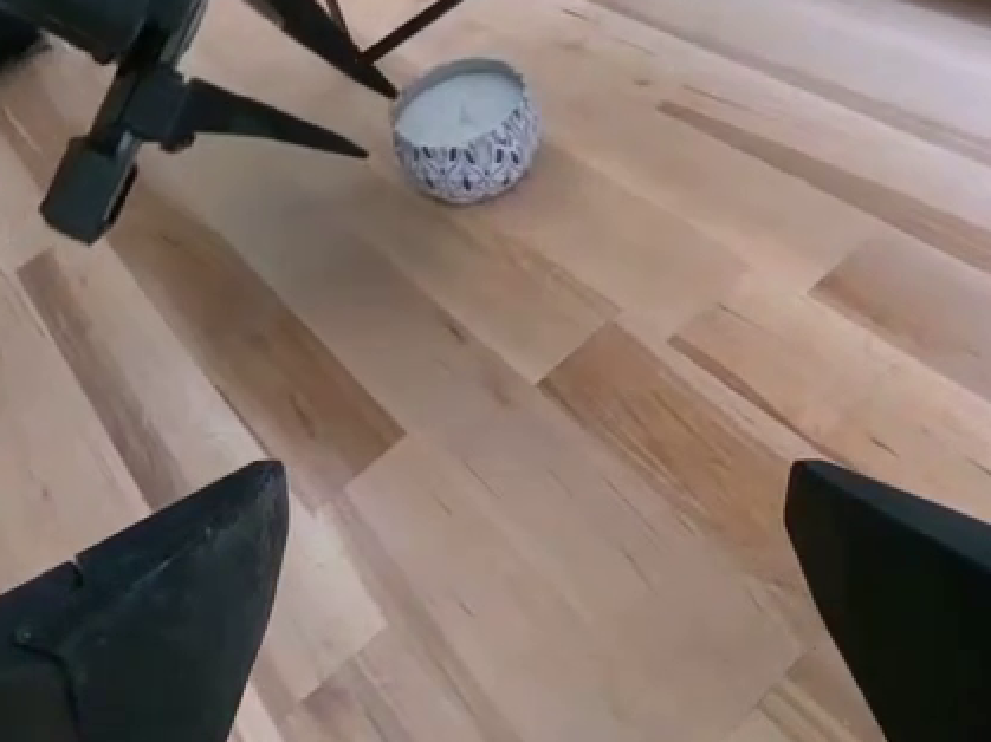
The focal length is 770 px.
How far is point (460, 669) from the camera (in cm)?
22.3
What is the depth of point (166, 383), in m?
0.315
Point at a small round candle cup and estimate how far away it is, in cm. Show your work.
Position in the image: (462, 112)
Edges: (400, 158), (532, 105)
Size in the image = √((532 - 400)² + (158 - 105)²) = 142 px
Physical size ≈ 5.8 cm
Distance from the camera = focal length × physical size / size in the image = 770 × 5.8 / 142 = 31.5 cm
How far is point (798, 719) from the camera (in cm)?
19.6
